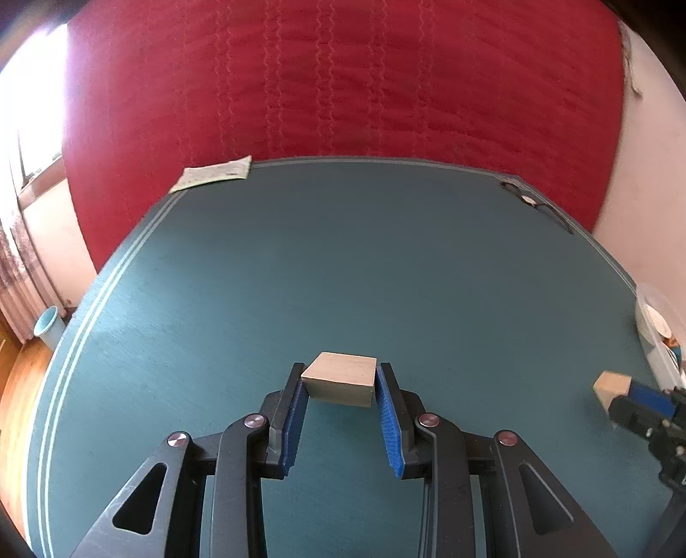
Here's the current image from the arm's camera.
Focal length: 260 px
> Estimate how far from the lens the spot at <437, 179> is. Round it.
approx. 41 centimeters
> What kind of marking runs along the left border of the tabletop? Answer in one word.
Lines
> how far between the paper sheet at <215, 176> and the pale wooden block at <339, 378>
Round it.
approx. 44 centimeters
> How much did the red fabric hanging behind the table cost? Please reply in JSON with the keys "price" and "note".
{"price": null, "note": "The photo can't show what the red fabric cost, so I can't tell."}
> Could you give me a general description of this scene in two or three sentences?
A dark gripper with blue-lined fingers holds a pale wooden block over a blue-green tabletop, and part of another gripper with a similar block shows at the right edge. Red quilted-looking fabric hangs behind the table, with pinkish wall visible beside it. On the left there are a bright window, a curtain, a light blue bin and a wooden floor.
